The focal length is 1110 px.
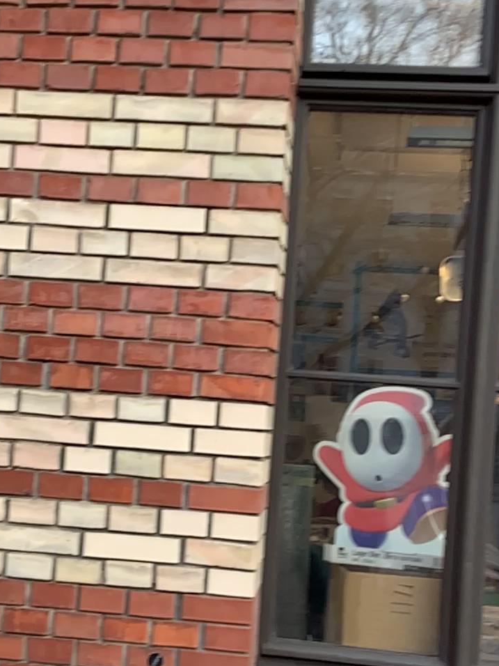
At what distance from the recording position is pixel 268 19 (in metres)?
2.84

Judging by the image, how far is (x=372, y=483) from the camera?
317cm

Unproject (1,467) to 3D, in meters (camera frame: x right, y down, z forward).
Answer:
(-0.64, 0.35, 2.82)

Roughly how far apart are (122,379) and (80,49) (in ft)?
2.80

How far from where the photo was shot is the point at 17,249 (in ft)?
9.34

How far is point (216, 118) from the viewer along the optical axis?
9.23 feet

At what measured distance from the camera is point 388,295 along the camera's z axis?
10.00 ft

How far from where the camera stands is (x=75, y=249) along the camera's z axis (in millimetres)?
2833

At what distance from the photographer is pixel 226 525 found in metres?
2.75

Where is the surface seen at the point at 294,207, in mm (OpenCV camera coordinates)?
(120, -339, 3001)

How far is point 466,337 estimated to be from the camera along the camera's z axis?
2989 millimetres

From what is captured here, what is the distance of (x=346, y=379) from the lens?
9.97ft

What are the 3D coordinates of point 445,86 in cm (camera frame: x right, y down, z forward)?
(53, -66, 302)

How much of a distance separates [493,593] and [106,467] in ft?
3.56
